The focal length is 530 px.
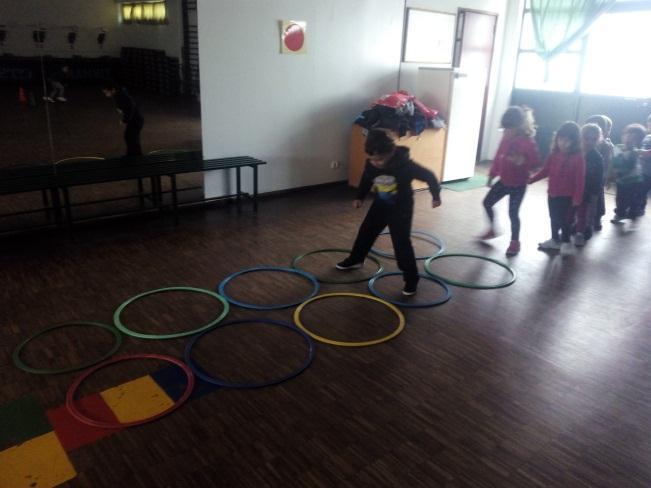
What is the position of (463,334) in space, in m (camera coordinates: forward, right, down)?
(3.74, 0.98, 0.64)

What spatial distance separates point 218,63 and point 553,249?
4204 mm

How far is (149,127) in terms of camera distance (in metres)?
5.94

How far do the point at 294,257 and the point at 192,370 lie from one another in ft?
6.66

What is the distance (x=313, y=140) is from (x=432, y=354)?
4505 millimetres

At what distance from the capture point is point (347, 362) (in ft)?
11.0

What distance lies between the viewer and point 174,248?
518cm

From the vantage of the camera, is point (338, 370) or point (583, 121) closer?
point (338, 370)

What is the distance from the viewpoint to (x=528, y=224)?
635 centimetres

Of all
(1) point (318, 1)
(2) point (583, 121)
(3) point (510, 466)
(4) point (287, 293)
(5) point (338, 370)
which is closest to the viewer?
(3) point (510, 466)

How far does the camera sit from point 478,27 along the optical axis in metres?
8.66

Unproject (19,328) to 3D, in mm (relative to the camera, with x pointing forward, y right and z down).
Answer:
(3617, -2094, 578)

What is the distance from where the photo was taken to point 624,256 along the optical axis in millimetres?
5371

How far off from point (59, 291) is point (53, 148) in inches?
80.0

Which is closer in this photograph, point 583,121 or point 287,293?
point 287,293

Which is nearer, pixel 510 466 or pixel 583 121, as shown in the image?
pixel 510 466

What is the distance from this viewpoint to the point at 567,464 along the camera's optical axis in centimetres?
256

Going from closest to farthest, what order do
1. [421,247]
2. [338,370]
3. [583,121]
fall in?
[338,370] < [421,247] < [583,121]

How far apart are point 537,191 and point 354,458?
21.3 ft

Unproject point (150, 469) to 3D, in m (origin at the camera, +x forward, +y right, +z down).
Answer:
(2.46, -0.81, 1.05)

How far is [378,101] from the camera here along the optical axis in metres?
7.22

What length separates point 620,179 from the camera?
6.39 metres

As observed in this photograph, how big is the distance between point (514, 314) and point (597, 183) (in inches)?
93.2
